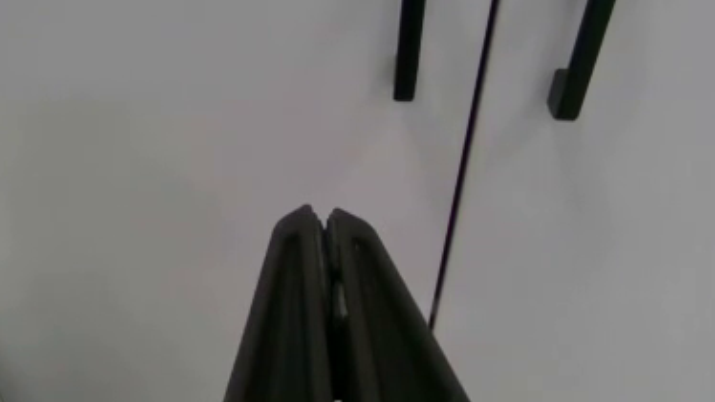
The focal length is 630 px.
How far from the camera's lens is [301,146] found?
34.3 centimetres

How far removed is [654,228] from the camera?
0.35 metres

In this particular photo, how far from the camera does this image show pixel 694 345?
1.294 feet

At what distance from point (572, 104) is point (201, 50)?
0.18 meters

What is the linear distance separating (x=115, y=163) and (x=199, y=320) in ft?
0.44

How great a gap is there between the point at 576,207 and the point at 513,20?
10.9cm

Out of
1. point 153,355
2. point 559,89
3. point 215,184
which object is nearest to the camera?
point 559,89

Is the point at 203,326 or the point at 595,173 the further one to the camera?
the point at 203,326

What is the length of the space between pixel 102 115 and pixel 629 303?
0.32m

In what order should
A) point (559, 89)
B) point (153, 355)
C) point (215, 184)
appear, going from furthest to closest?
point (153, 355), point (215, 184), point (559, 89)

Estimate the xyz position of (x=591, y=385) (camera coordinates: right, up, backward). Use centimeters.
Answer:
(15.2, -12.2, -42.5)

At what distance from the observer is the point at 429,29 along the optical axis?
0.981 ft

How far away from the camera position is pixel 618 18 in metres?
0.29

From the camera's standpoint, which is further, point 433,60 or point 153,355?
point 153,355

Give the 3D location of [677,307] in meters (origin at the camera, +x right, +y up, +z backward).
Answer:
(0.181, -0.062, -0.379)

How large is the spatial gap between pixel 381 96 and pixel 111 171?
170 mm

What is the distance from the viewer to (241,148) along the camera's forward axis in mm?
348

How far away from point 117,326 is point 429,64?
0.988ft

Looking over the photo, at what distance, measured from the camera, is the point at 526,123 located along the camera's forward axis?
0.32 metres

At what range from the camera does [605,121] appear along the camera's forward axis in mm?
317

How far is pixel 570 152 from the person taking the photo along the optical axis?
0.33 metres

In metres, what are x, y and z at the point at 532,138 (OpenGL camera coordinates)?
(0.085, 0.030, -0.326)

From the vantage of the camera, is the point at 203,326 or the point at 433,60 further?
the point at 203,326
